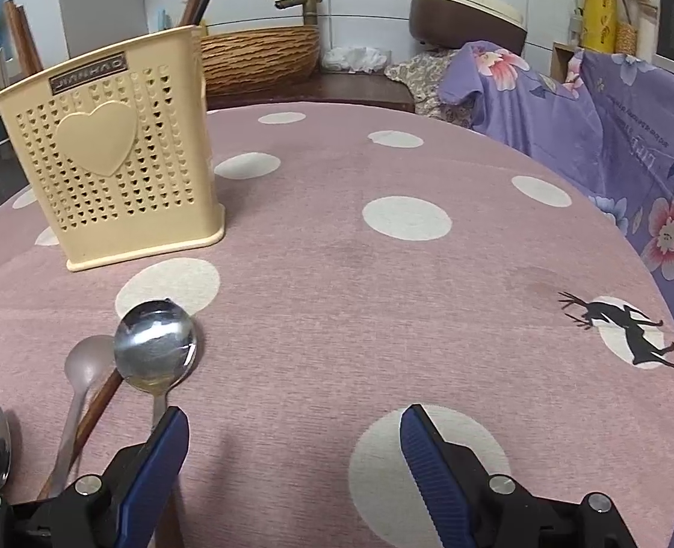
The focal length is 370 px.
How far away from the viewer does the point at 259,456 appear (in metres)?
0.137

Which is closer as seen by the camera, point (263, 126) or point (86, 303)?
point (86, 303)

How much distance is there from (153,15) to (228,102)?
0.661m

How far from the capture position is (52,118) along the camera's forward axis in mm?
165

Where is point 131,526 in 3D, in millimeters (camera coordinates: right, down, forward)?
(-40, 50, 53)

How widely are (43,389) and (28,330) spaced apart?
0.064m

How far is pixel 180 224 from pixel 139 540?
0.726ft

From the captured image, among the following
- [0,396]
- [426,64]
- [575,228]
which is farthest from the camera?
[426,64]

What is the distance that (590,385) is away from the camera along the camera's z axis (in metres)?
0.164

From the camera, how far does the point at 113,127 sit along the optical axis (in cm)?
18.4

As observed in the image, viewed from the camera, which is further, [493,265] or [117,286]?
[493,265]

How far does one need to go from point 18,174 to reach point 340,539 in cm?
105.7

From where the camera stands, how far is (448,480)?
0.243 feet

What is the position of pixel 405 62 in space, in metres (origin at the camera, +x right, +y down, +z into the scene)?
(0.190, -0.552, 0.845)

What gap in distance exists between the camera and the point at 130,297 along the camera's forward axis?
0.213 metres

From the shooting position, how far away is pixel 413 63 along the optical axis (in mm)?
832

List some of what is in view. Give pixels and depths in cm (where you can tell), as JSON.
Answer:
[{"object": "wicker basket", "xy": [256, 52], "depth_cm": 63.8}, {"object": "purple floral cloth", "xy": [654, 179]}]

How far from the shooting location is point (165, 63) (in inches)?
6.74
